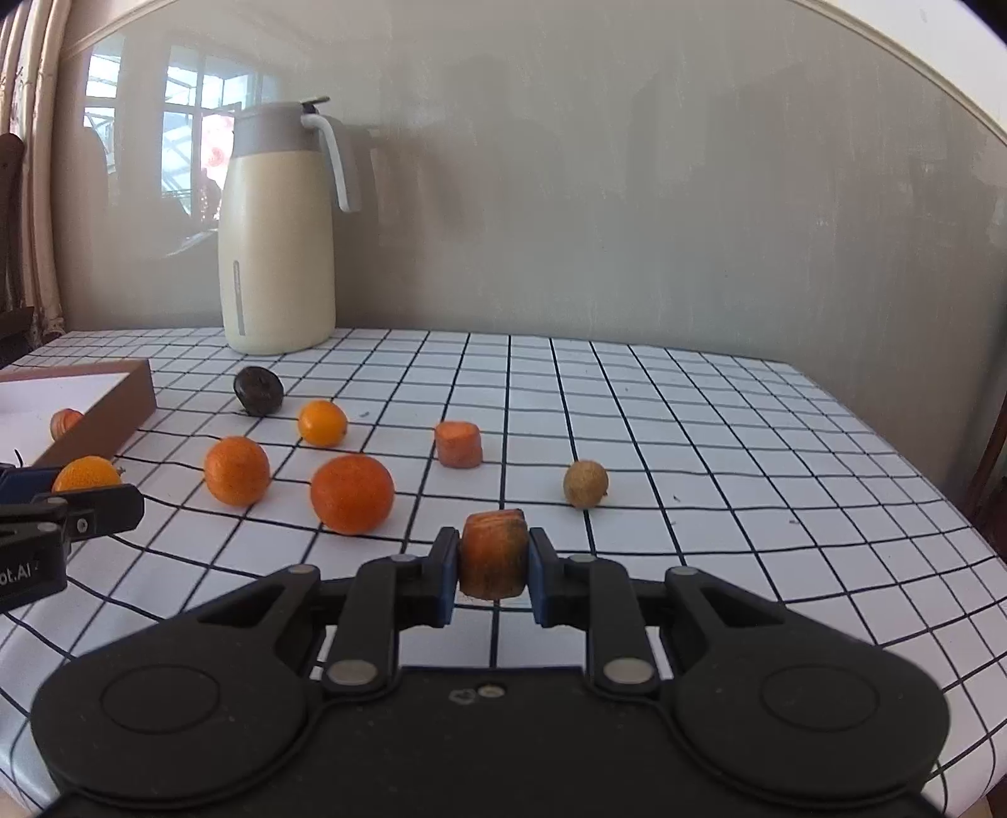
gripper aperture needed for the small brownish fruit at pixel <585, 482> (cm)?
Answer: Around 2.6 cm.
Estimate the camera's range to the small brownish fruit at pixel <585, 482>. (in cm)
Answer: Around 25.2 cm.
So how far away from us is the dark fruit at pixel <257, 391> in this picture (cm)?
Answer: Around 32.9 cm.
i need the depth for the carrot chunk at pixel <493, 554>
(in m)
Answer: Around 0.124 m.
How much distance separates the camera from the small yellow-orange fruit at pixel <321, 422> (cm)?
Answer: Around 29.5 cm.
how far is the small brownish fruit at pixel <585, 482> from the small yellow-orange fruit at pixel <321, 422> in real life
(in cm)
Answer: Around 17.0 cm.
